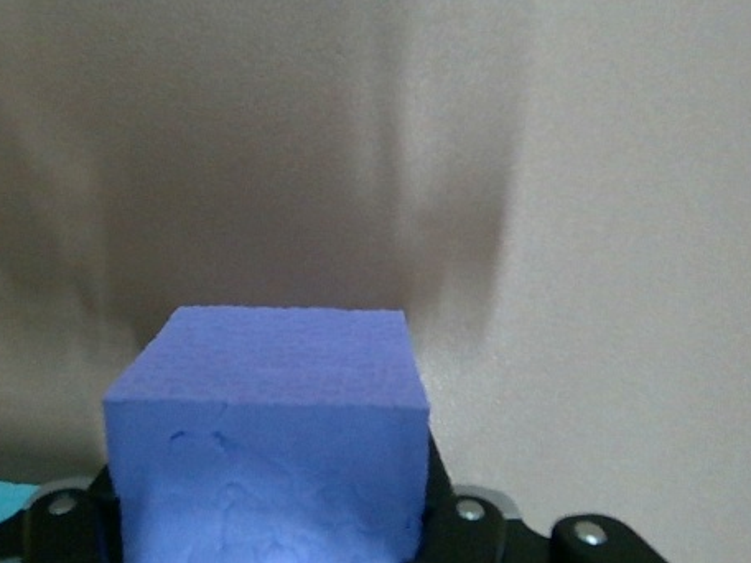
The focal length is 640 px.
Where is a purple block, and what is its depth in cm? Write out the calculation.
Position in the image: (270, 427)
Edge pixels: (109, 460), (427, 460)
Size in the image = 427 - 109 = 318 px
True size ≈ 5.8 cm
Distance from the camera = focal length × true size / size in the image = 640 × 5.8 / 318 = 11.7 cm
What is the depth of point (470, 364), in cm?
17.2
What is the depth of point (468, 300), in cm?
16.7
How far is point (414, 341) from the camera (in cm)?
17.0
